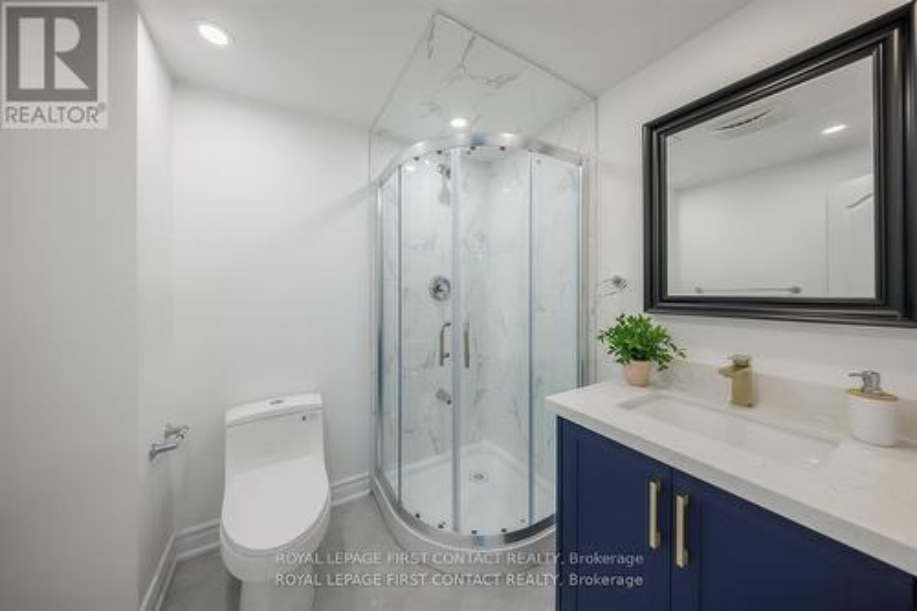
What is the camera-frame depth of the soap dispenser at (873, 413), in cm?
85.8
